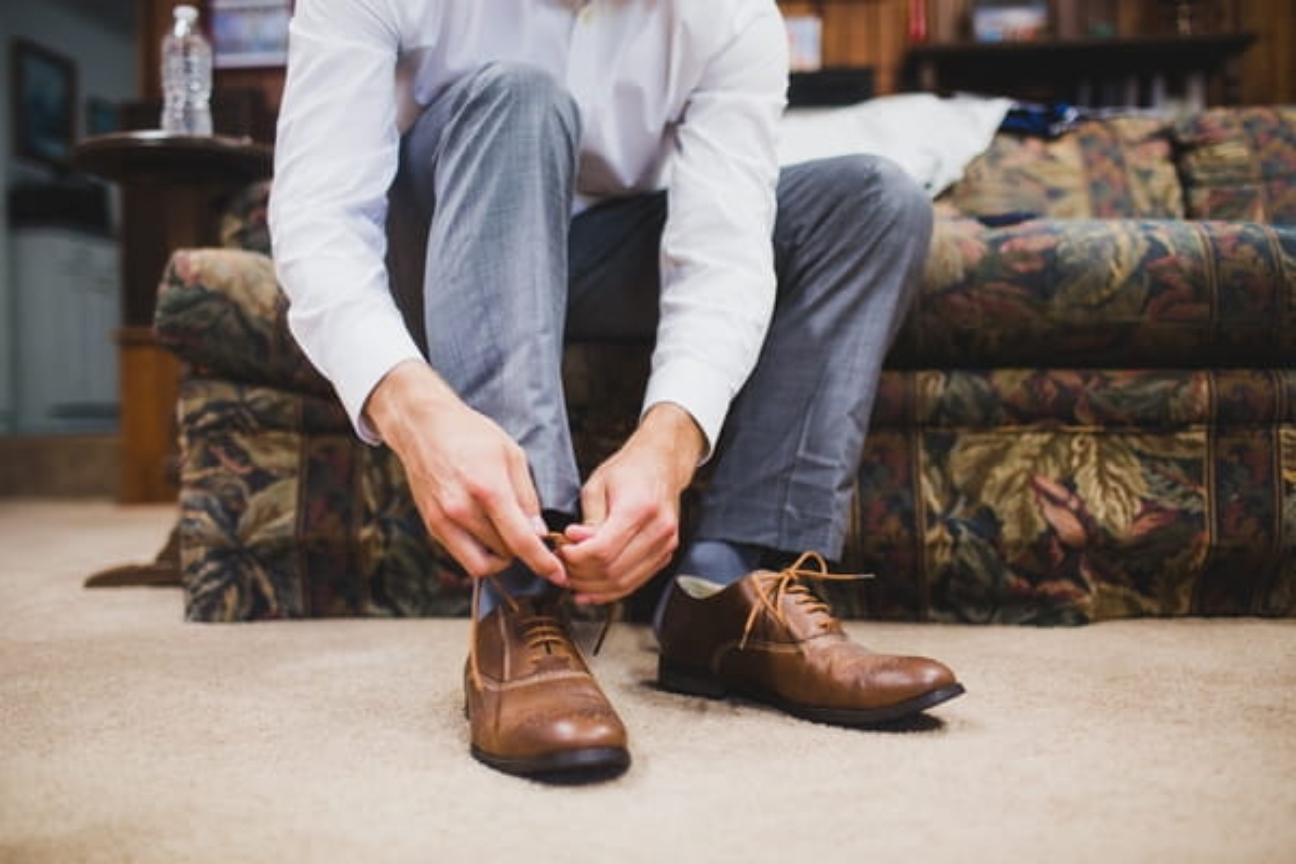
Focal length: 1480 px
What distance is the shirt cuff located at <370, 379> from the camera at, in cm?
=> 131.3 centimetres
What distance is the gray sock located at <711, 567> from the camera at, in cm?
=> 150.5 centimetres
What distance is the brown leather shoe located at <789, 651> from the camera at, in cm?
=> 134.9 centimetres
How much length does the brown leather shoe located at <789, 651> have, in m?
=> 0.276 metres
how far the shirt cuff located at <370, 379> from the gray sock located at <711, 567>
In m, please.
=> 0.410 metres
